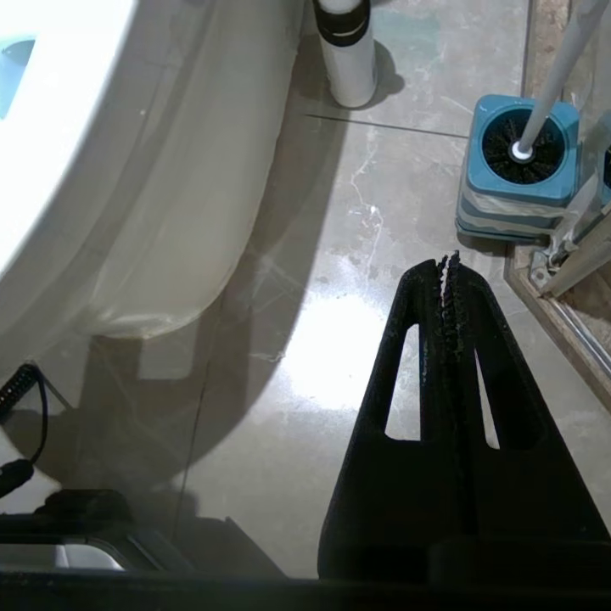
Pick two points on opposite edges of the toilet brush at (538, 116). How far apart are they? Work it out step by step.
Actual span ≈ 9.7 cm
Endpoints: (476, 106), (578, 124)
Span in pixels = √((578 − 476)² + (124 − 106)²) = 104 px
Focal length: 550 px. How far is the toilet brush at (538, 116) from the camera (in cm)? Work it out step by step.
Depth = focal length × actual span ÷ span in pixels = 550 × 9.7 ÷ 104 = 51.3 cm
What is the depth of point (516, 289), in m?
0.661
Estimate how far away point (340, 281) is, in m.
0.677
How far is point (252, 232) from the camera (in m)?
0.685
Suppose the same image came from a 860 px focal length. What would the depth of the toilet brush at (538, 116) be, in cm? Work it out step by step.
Depth = focal length × actual span ÷ span in pixels = 860 × 9.7 ÷ 104 = 80.2 cm
